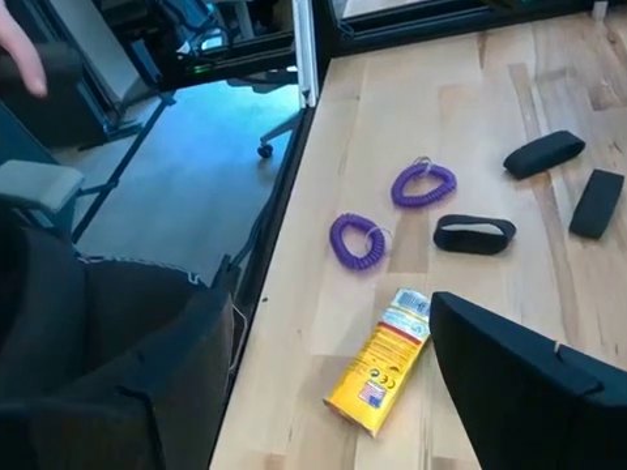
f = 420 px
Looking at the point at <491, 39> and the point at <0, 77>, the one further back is the point at <491, 39>.
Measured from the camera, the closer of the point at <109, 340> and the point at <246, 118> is the point at <109, 340>.
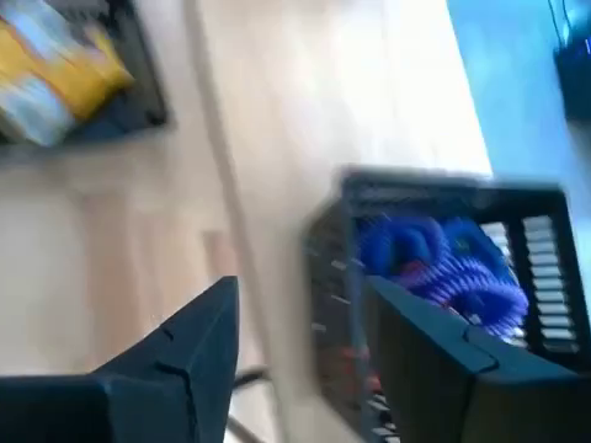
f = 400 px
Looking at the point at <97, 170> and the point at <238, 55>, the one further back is the point at <97, 170>.
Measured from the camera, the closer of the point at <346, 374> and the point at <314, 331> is the point at <346, 374>.
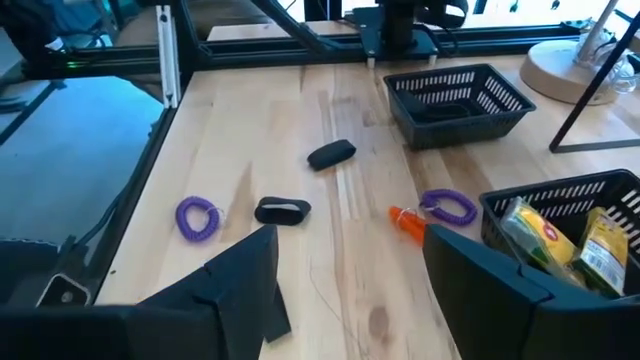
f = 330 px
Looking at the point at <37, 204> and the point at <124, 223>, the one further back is the point at <37, 204>.
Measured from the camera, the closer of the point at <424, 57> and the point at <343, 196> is the point at <343, 196>.
